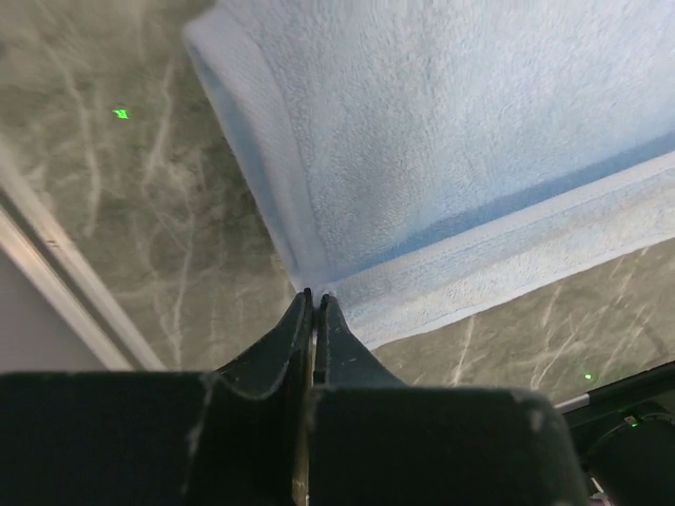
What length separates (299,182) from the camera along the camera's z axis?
6.02 inches

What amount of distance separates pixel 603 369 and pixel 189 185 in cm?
26.8

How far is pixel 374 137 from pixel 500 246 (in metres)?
0.081

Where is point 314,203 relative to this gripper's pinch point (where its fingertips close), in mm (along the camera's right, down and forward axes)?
(-2, -38, 9)

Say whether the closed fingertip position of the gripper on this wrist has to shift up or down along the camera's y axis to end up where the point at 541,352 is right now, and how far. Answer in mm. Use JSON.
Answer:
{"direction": "down", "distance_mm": 39}

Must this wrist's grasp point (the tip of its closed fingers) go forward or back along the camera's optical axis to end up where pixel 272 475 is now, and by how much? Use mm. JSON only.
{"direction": "back", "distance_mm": 89}

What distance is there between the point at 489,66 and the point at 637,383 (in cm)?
24.7

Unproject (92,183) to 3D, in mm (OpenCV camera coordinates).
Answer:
(-84, -25, 140)

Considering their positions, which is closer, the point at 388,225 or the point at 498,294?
the point at 388,225

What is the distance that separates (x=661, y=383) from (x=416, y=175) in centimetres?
24.9

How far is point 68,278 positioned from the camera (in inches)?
6.32

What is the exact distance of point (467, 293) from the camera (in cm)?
19.9

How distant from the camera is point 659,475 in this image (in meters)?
0.240

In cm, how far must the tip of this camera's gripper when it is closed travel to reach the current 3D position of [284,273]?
3.2

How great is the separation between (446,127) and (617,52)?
2.67 inches

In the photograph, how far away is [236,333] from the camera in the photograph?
186mm

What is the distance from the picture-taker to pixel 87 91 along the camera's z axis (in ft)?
0.413

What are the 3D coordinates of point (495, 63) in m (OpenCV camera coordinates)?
(0.056, -0.067, 0.143)

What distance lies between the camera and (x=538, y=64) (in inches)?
5.77

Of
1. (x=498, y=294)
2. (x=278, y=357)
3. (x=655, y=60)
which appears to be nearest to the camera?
(x=278, y=357)

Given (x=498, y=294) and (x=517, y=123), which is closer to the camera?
(x=517, y=123)

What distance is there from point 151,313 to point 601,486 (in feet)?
0.991

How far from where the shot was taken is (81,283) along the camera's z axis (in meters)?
0.161

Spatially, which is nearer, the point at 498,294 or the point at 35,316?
the point at 35,316

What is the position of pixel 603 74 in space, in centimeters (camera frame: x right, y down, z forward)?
(10.1, -6.8, 15.3)

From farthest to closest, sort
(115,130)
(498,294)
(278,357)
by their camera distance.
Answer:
(498,294) > (115,130) > (278,357)

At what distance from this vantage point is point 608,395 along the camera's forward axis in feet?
0.892
